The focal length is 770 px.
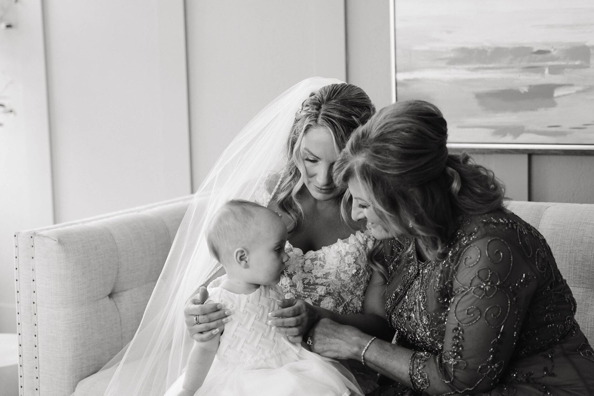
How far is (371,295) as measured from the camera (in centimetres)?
233

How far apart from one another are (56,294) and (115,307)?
228mm

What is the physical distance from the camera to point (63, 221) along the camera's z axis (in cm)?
452

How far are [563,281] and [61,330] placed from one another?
167cm

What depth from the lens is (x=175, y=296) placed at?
8.20 ft

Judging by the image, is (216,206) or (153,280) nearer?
(216,206)

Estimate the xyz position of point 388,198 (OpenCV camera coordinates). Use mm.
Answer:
(220, 0, 1842)

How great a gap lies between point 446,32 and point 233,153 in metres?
1.19

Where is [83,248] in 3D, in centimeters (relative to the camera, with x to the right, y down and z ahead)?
(-74, 18, 271)

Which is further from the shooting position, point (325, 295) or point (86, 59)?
point (86, 59)

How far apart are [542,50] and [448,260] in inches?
59.6

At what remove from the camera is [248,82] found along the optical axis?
3.81 meters

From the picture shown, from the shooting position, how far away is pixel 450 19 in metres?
3.22

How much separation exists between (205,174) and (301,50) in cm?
85

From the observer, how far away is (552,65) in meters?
3.04

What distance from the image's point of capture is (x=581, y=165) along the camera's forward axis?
3097 millimetres

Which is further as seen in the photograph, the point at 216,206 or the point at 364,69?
the point at 364,69

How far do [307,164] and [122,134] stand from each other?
83.8 inches

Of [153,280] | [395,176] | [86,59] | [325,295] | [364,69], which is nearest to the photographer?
[395,176]

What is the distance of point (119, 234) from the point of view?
2850mm

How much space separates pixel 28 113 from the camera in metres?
4.45

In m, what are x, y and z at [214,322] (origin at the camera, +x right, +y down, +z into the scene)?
(-0.21, 0.31, 1.93)

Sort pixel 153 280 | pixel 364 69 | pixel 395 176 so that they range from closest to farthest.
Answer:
pixel 395 176 → pixel 153 280 → pixel 364 69
